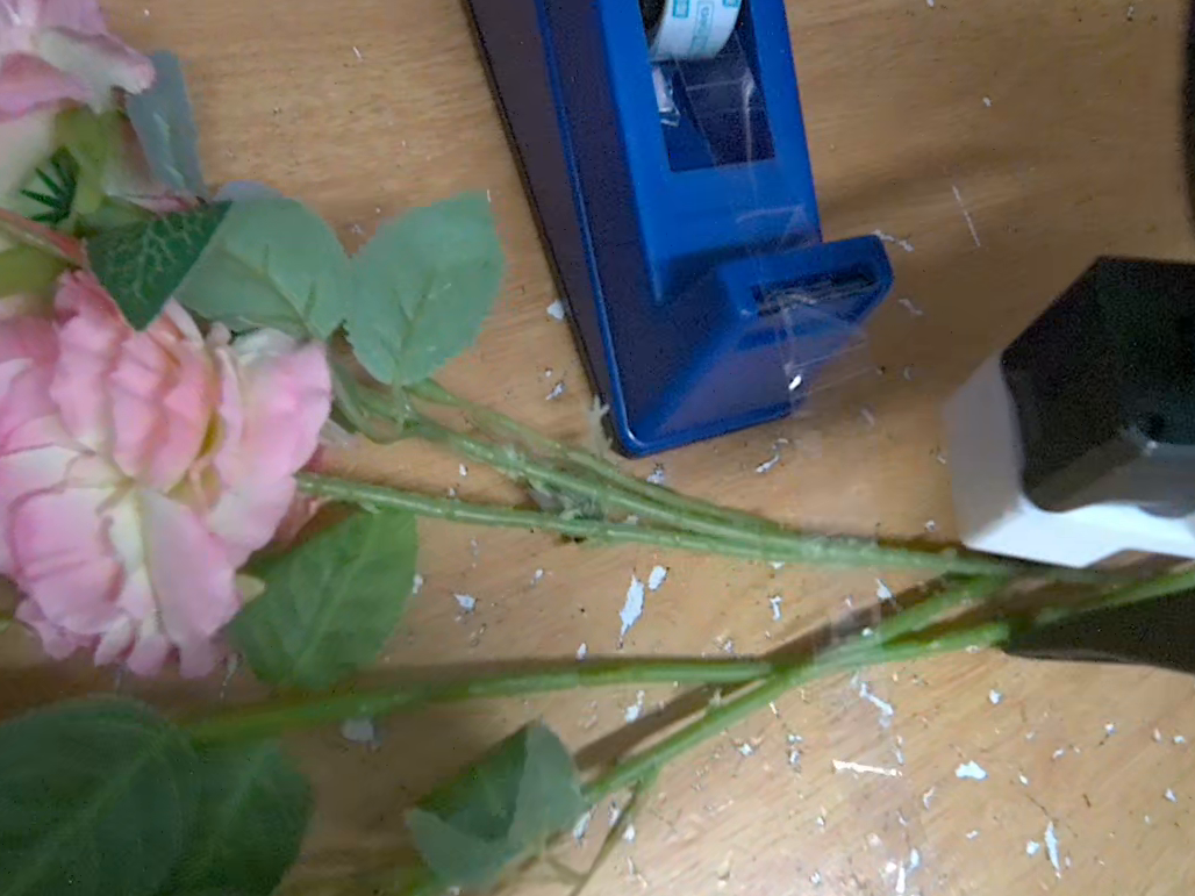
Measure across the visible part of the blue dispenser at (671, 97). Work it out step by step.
Actual size ~ 7.6 cm
Endpoints: (517, 154), (790, 54)
Size in the image = sqrt((790 - 517)**2 + (154 - 54)**2) = 291 px
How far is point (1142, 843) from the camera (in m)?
0.241
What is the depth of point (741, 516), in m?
0.224
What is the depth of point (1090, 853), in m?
0.234
